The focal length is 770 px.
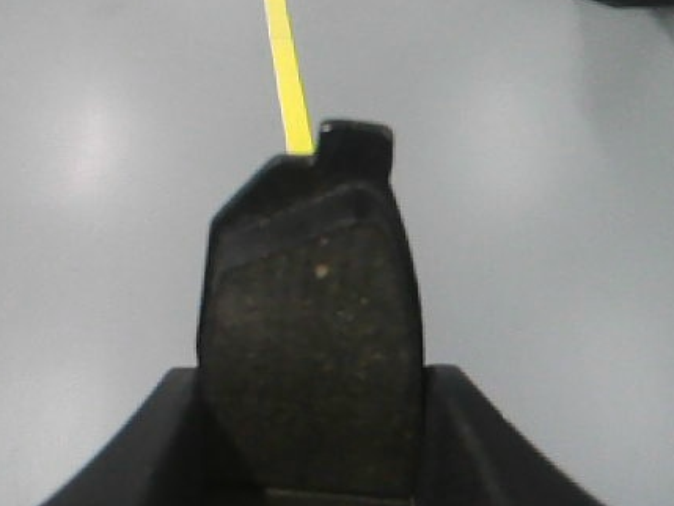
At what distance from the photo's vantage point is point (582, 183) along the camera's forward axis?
5.344 feet

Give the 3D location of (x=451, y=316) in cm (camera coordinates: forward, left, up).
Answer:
(136.2, -19.8, -11.0)

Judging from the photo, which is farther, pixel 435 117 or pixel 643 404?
pixel 435 117

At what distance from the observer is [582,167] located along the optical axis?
65.59 inches

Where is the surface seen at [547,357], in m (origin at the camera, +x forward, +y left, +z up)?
(1.319, -0.350, -0.174)

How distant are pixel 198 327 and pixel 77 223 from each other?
4.560 ft

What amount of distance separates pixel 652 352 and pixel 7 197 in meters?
1.197

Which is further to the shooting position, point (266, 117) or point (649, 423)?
point (266, 117)

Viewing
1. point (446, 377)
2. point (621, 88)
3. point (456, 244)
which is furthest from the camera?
point (621, 88)

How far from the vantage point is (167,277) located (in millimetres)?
1359

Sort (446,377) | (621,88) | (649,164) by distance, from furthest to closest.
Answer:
(621,88)
(649,164)
(446,377)

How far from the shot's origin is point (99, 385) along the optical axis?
3.970 ft

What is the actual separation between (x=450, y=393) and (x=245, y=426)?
0.030 meters

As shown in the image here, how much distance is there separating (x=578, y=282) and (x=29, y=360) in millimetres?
960

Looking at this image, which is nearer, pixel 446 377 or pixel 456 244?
pixel 446 377

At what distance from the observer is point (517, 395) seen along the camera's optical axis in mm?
1265

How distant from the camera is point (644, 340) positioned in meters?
1.361

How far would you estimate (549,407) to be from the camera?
1.253m

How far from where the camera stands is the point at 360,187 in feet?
0.369

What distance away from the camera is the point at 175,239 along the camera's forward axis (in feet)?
4.666

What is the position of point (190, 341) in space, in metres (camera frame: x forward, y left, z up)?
(1.271, 0.239, -0.145)

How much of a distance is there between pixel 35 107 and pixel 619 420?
1.292m

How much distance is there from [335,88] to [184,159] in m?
0.423
